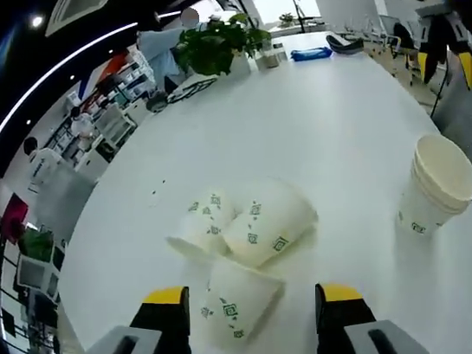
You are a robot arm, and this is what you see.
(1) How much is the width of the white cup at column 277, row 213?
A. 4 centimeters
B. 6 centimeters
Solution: B
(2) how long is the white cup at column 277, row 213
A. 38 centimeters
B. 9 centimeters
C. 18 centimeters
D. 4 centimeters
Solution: B
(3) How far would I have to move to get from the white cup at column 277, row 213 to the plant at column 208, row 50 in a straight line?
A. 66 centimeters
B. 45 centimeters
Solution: A
